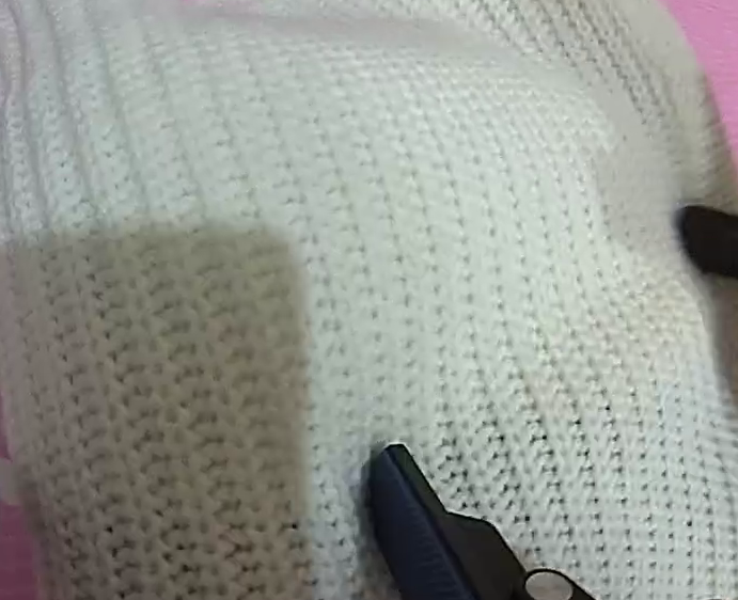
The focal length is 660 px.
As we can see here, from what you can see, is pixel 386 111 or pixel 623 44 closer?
pixel 386 111

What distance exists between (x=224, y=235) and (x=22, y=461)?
5.9 cm

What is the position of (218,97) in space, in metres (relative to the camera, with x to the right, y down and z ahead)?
(-0.031, -0.044, 0.136)

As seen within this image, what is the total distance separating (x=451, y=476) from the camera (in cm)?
12.7

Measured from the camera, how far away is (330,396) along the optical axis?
0.121 m

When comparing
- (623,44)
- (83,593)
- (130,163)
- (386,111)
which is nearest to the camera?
(83,593)

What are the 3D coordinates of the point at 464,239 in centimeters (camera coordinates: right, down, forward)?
(2.1, -1.3, 14.0)

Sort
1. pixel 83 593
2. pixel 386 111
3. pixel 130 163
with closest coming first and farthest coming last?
1. pixel 83 593
2. pixel 130 163
3. pixel 386 111

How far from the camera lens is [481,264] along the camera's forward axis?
0.460 ft

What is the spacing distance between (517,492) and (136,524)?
0.075 m

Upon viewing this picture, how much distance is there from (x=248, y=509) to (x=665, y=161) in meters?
0.148

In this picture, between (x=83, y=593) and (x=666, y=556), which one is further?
(x=666, y=556)

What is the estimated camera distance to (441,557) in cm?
9.1

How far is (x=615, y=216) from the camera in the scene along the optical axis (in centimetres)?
16.1

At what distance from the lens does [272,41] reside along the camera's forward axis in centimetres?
14.9

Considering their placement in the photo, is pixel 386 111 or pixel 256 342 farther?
pixel 386 111

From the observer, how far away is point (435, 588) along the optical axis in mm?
91

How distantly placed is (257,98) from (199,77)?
0.014 m

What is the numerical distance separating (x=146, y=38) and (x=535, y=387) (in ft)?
0.390

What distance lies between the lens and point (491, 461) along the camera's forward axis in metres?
0.130

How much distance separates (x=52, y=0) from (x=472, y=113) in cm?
11.1

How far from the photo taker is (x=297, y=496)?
4.46 inches

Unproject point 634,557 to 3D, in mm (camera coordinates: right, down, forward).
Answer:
(61, 54, 128)
